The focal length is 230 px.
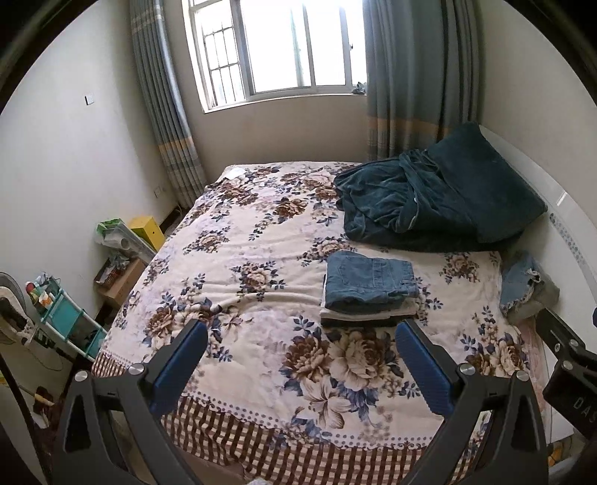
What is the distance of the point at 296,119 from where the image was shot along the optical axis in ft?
5.118

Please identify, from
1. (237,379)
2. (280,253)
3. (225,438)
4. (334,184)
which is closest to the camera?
(225,438)

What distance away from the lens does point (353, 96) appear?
1.346 meters

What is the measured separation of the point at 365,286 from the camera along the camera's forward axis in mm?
637

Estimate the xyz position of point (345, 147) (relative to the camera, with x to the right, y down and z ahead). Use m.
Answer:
(0.351, -0.822, 1.635)

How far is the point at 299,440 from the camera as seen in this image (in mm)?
438

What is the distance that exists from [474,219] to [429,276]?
34.6 cm

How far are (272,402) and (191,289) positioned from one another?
1.787ft

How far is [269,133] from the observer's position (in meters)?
1.673

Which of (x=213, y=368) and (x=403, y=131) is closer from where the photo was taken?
(x=213, y=368)

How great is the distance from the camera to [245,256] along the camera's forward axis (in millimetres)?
942

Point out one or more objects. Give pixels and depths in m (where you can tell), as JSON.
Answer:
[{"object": "teal rack", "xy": [71, 325]}, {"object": "floral bedspread", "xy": [261, 269], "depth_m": 0.883}, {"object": "window", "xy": [276, 49]}]

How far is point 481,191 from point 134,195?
2.493m

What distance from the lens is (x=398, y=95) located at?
1.175 m

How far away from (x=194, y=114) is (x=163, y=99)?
0.353 meters

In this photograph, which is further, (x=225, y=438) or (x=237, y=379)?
(x=237, y=379)

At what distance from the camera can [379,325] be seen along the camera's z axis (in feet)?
2.173

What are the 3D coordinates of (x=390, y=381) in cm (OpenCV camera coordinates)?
(25.0, 36.2, 53.0)
